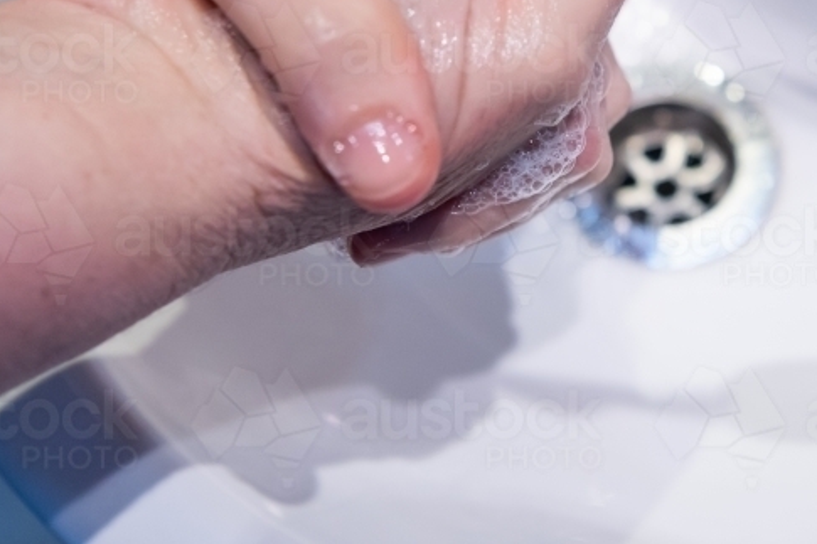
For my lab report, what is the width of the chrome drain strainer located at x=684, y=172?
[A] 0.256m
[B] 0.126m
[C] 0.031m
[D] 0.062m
D
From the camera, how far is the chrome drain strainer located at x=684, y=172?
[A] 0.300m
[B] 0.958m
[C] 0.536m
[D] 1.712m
C
